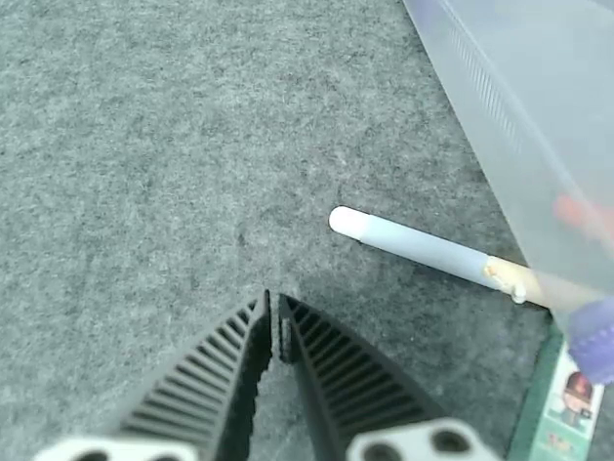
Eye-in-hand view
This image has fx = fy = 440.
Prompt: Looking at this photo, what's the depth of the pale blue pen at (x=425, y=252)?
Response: 0.175 m

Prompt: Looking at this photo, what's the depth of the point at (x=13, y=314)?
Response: 0.175 m

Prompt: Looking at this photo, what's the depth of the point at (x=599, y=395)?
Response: 0.146 m

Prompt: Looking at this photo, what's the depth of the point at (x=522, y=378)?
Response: 0.163 m

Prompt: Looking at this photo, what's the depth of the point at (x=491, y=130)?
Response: 0.208 m

